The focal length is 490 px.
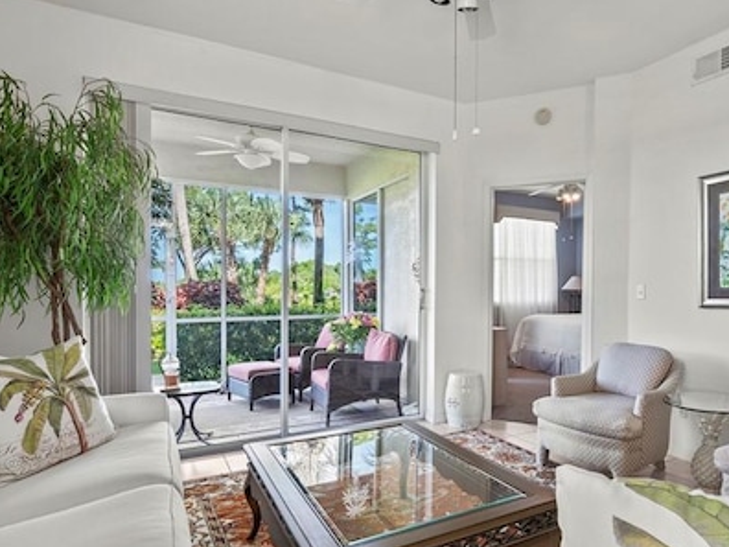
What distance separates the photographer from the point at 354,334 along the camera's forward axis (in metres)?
4.37

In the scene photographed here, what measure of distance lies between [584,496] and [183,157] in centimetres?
386

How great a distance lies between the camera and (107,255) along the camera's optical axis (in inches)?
114

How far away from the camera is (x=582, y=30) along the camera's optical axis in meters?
3.05

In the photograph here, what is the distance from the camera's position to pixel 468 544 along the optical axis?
1.49 metres

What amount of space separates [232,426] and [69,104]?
8.04 ft

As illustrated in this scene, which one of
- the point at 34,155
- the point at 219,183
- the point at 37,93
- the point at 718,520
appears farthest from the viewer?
the point at 219,183

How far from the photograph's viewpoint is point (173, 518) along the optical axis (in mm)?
1607

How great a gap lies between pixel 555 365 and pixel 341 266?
8.42 ft

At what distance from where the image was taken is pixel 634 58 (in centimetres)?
333

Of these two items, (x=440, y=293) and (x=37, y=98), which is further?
(x=440, y=293)

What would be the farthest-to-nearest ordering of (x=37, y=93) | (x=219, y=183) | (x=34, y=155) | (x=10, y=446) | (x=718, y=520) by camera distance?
(x=219, y=183) → (x=37, y=93) → (x=34, y=155) → (x=10, y=446) → (x=718, y=520)

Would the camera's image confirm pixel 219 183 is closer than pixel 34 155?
No

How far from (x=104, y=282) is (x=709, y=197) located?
12.1 ft

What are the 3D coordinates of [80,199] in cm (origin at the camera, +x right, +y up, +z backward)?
(-131, 34, -265)

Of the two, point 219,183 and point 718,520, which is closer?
point 718,520

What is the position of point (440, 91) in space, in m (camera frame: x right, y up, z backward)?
(0.70, 1.57, -4.26)

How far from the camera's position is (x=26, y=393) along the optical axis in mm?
2086

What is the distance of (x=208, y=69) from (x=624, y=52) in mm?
2910

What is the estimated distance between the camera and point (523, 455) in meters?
3.32

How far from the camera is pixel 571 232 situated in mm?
5270

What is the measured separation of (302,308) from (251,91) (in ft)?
5.51

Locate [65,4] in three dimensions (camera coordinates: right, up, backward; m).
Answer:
(-1.73, 1.60, -3.41)
